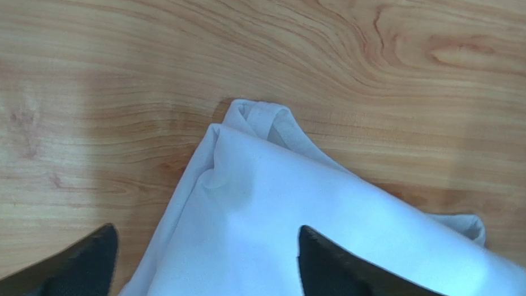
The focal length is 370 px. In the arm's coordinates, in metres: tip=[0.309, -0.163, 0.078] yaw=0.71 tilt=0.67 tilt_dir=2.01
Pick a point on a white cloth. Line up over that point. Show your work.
White cloth: pixel (283, 261)
Where the gripper would land: (190, 207)
Error right in the image ~ 0.051 m
Error up in the image ~ -0.034 m
Image right, in the arm's axes = (cos(yaw), sin(yaw)) = (cos(0.71), sin(0.71)) = (0.758, 0.652)
Image up, in the arm's axes = (-sin(yaw), cos(yaw)) = (-0.652, 0.758)
Move = error right * image right + error up * image up = 0.051 * (0.758, 0.652) + (-0.034) * (-0.652, 0.758) = (0.061, 0.007) m
New position = tip + move = (0.309, -0.163) + (0.061, 0.007) = (0.370, -0.156) m
Distance to move = sqrt(0.061**2 + 0.007**2) = 0.061 m
Already lined up (within 0.02 m)? 0.061 >= 0.02, so no
